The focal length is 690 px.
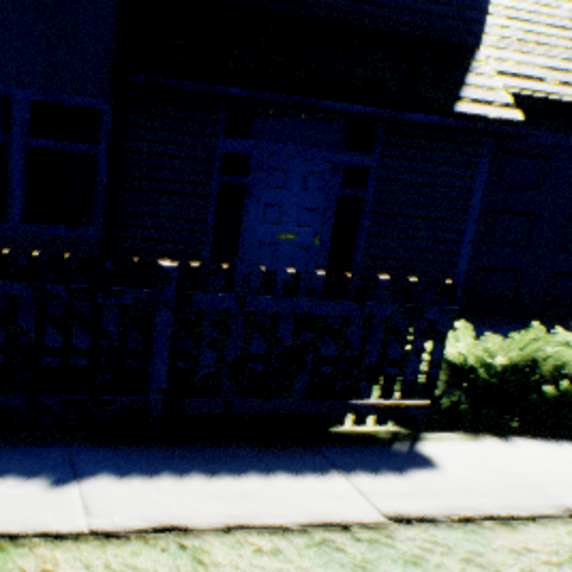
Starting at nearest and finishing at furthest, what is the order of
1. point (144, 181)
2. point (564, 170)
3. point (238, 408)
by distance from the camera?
point (238, 408)
point (144, 181)
point (564, 170)

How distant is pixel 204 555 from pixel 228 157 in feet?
24.8

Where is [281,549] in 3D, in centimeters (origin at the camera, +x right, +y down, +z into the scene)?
(-4, 139, 353)

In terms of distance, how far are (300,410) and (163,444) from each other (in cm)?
124

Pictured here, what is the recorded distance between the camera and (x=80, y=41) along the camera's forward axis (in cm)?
772

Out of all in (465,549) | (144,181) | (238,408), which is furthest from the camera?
(144,181)

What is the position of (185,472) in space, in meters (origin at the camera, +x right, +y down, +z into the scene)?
(-0.66, 1.20, 4.24)

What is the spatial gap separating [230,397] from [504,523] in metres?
2.03

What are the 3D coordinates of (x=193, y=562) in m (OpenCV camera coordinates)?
(-0.47, 1.38, 3.26)

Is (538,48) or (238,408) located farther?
(538,48)

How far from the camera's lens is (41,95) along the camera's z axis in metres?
7.64

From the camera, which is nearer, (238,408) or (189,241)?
(238,408)

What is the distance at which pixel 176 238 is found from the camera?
977 cm

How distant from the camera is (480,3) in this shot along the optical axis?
10.9 meters

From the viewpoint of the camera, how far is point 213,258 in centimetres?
1034

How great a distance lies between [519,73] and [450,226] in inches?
97.6

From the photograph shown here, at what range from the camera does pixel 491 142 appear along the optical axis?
451 inches

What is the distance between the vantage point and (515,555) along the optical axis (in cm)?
393

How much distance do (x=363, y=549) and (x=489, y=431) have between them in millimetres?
2615

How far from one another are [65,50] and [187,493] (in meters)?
5.70

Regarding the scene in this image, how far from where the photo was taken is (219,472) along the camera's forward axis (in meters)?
4.33

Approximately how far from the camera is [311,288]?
526 cm
